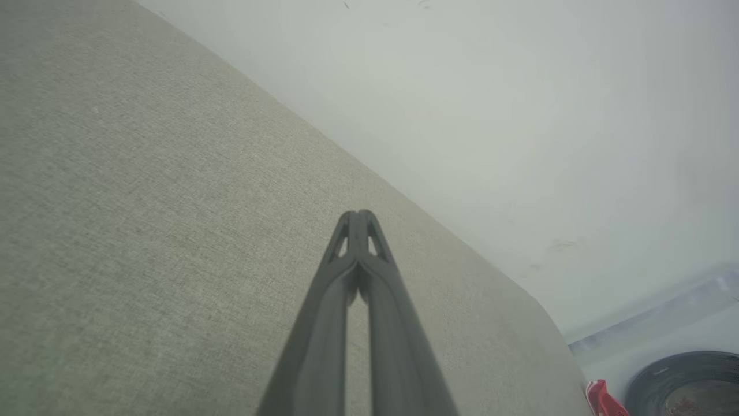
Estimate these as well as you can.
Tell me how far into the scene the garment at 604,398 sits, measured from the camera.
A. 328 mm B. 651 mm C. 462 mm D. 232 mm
C
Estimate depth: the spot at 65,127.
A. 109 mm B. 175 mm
B
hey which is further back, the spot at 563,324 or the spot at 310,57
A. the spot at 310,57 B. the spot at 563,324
B
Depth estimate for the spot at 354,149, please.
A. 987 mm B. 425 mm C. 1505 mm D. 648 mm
D
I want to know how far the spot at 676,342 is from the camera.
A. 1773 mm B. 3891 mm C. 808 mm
C
